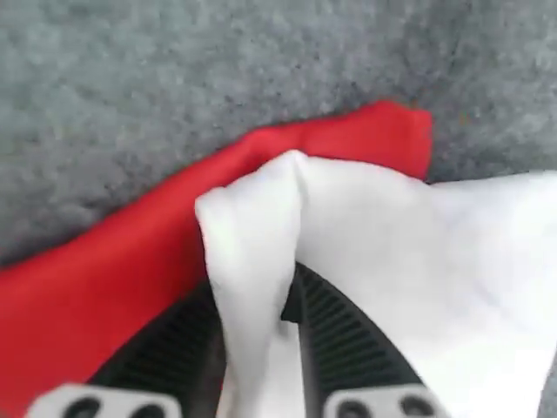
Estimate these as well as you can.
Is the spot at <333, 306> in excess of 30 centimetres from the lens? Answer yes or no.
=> No.
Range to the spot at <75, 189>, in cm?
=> Approx. 11.7 centimetres.
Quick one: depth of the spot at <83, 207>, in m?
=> Approx. 0.119 metres.
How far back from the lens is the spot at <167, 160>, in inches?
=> Approx. 4.8 inches.
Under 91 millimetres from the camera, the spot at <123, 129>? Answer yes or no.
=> No.
